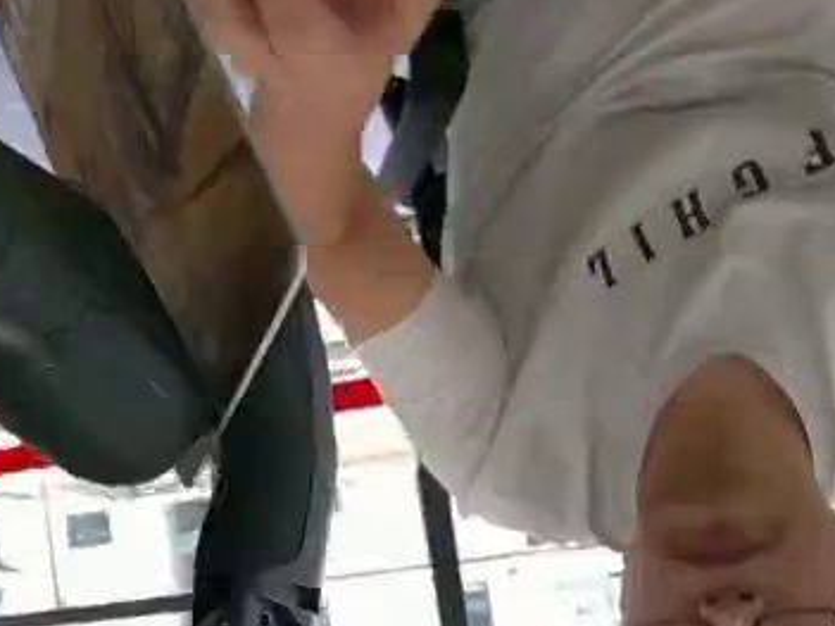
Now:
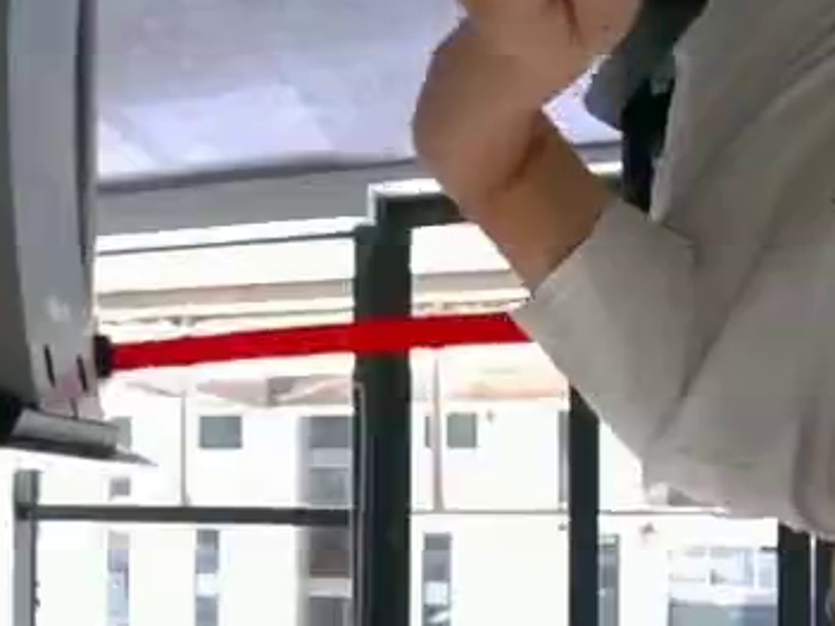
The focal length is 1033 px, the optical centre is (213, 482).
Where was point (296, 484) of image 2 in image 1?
[171, 571]
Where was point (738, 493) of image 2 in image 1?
[549, 526]
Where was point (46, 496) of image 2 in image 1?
out of view
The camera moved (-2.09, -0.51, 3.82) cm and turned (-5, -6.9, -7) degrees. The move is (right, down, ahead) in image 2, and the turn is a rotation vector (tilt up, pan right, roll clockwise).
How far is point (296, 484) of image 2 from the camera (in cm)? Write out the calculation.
Same point in image 1: (171, 571)
Lens distortion: small
Without the rotation = (171, 571) rotated by (5, 6.9, 7) degrees = (290, 483)
Parallax in x = 290 - 296 = -6 px, too small to triangulate
Depth by eye ≈ 332.2 cm
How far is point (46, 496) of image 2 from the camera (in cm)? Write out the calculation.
Same point in image 1: out of view, so can't triangulate
Depth by eye ≈ 358.1 cm
